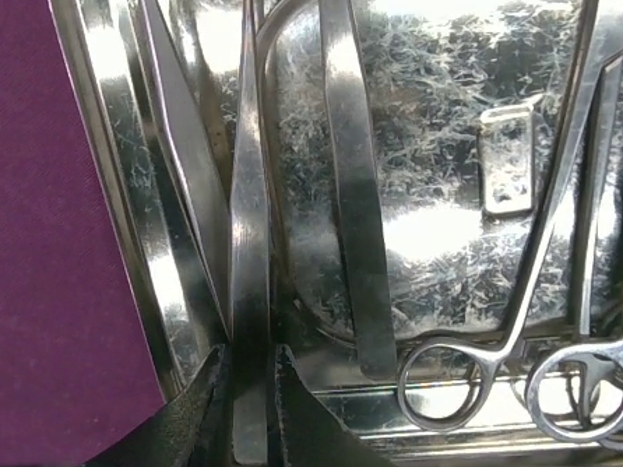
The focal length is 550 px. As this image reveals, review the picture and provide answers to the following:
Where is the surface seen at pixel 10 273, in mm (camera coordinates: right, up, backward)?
(-86, -11, -150)

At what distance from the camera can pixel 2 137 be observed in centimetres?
13.7

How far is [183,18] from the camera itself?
12.7 cm

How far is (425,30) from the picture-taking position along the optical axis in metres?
0.124

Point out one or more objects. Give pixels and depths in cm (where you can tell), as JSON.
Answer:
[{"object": "ring-handled instruments", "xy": [583, 396]}, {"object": "steel tray", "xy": [94, 130], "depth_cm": 13.3}]

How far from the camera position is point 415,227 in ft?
0.451

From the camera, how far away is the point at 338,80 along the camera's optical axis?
12.6 centimetres

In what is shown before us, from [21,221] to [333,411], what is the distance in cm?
10.3

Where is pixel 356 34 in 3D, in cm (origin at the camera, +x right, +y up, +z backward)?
(1.0, 4.4, -12.4)

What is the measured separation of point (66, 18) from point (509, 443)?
0.159 meters

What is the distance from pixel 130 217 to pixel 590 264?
0.381 feet

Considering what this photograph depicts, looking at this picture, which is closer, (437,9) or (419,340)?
(437,9)

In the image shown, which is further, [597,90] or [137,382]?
[137,382]

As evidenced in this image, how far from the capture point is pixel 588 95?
127 millimetres

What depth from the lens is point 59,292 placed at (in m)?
0.151

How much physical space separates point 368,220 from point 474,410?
0.205 ft

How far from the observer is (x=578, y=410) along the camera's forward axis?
0.148m

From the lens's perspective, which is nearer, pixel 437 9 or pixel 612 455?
pixel 437 9
